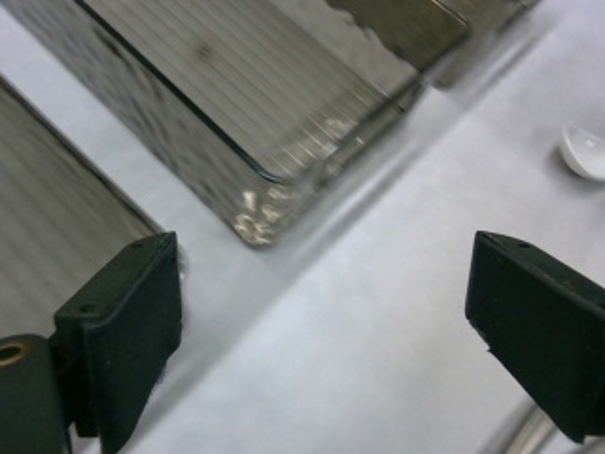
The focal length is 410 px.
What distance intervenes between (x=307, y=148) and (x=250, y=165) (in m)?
0.105

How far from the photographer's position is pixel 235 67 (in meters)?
0.272

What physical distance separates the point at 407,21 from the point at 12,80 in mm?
235

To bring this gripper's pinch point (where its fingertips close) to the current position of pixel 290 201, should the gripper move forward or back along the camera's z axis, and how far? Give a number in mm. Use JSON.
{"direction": "forward", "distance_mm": 68}

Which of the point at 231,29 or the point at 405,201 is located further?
the point at 231,29

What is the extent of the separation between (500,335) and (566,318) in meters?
0.020

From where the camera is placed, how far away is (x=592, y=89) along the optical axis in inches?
13.45

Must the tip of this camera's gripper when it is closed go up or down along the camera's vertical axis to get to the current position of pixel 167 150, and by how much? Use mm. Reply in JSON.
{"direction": "up", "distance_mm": 48}

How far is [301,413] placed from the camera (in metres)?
0.195

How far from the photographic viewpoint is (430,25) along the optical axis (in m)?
0.232

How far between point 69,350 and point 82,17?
0.573 ft

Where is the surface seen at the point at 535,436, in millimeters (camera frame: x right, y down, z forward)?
(120, 107, 211)

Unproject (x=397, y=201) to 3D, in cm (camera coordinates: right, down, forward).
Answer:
(5.9, -1.6, 25.7)

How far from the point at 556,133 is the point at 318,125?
0.610 feet

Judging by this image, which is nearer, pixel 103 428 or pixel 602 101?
pixel 103 428

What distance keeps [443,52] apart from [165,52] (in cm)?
17.3

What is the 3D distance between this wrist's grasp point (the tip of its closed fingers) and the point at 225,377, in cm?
11.2

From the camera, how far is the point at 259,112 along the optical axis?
261 millimetres

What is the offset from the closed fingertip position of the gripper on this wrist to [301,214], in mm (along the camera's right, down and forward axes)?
(-8, -14, 114)

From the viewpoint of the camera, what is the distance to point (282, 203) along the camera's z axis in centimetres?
17.7

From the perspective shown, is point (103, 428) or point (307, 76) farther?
point (307, 76)

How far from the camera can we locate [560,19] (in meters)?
0.375

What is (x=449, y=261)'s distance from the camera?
0.245m

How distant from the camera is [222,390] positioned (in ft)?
0.629

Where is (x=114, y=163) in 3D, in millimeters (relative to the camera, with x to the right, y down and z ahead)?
(-106, -36, 228)

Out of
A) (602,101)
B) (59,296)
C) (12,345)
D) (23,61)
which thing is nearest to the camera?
(12,345)

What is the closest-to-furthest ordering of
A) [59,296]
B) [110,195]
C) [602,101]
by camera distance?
[59,296]
[110,195]
[602,101]
